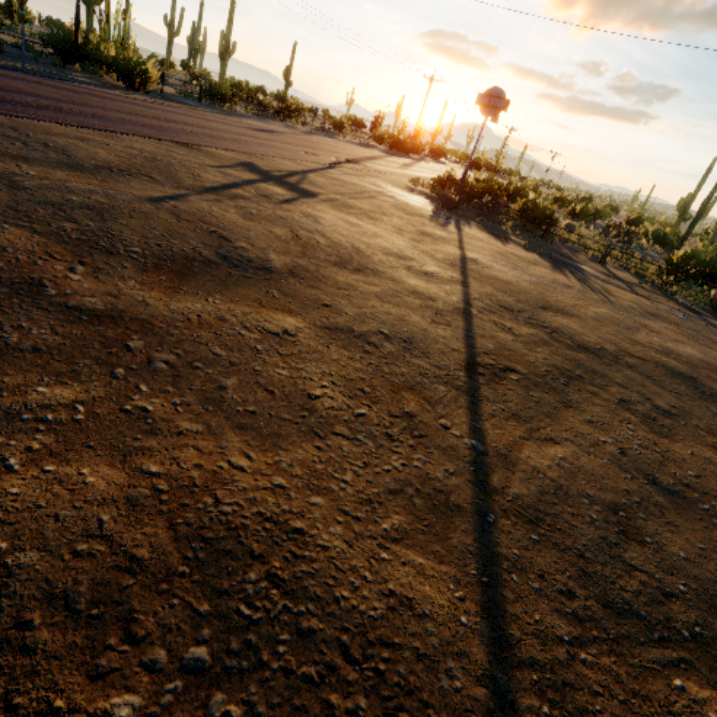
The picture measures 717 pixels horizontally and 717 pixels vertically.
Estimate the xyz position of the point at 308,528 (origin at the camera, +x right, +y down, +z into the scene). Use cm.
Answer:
(-32, 107, 292)

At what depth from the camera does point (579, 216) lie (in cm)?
3685

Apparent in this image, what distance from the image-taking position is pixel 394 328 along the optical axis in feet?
20.1

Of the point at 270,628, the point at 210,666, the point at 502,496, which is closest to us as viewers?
the point at 210,666

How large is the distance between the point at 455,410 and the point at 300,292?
2.72m

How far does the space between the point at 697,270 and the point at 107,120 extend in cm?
2248

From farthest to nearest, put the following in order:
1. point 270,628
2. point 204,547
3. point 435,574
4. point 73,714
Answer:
point 435,574
point 204,547
point 270,628
point 73,714

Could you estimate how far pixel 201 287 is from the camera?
553 centimetres

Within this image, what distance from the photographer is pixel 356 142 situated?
133 ft

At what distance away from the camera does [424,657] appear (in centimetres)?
245

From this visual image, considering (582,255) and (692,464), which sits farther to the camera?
(582,255)

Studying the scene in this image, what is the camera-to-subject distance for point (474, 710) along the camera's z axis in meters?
2.30

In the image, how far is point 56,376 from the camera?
11.4 feet

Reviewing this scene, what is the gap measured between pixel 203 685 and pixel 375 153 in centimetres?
3564

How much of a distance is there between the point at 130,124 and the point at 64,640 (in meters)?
13.5

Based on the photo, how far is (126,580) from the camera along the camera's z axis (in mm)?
2316

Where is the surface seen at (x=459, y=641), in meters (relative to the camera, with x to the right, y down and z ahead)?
(0.57, 1.59, 2.60)

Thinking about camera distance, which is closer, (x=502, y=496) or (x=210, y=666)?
(x=210, y=666)

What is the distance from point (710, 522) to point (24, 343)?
20.6 ft

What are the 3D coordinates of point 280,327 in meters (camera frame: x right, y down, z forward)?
(-0.87, -0.35, 5.21)

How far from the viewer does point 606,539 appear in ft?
12.3

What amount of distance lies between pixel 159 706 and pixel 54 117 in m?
12.0

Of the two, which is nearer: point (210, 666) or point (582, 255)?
point (210, 666)
